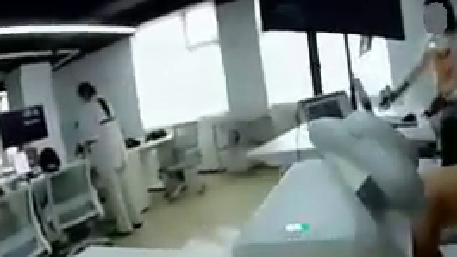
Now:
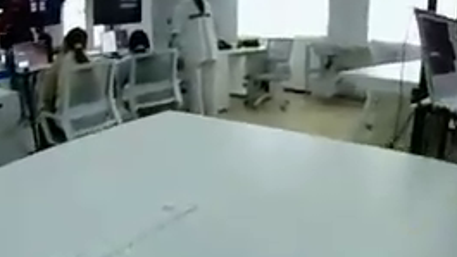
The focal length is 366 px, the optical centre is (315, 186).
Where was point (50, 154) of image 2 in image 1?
out of view
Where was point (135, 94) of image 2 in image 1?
[57, 213]
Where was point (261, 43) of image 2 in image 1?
[167, 133]
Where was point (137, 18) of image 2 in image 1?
[43, 133]
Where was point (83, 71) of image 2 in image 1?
[1, 205]
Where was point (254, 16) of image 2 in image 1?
[154, 106]
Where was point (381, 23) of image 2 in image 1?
[278, 86]
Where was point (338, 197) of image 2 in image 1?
out of view
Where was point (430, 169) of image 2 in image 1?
out of view
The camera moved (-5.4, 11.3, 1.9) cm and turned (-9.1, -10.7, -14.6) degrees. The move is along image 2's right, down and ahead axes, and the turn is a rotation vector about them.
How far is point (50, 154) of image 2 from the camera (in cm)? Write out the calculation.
Match in image 1: out of view, so can't triangulate
Depth by eye ≈ 77.9 cm
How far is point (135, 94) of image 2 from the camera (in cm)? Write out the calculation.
Match in image 1: (57, 213)
Lens distortion: too large to triangulate
Depth by eye ≈ 281.1 cm
